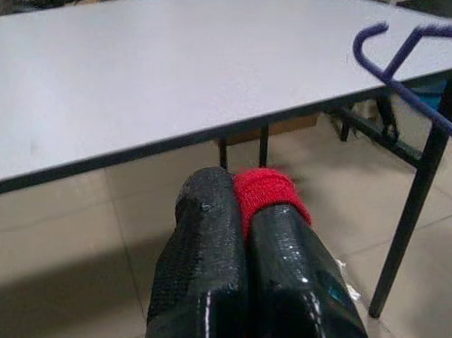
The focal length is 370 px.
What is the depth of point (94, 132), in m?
0.38
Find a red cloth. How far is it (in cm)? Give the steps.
Pixel: (262, 187)
Edges: (240, 205), (297, 193)
Size in pixels = √((297 − 240)² + (205 − 193)²) = 58 px
True size ≈ 1.3 cm
Depth = focal length × true size ÷ size in pixels = 370 × 1.3 ÷ 58 = 8.3 cm
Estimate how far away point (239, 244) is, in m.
0.07
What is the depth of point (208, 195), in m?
0.08
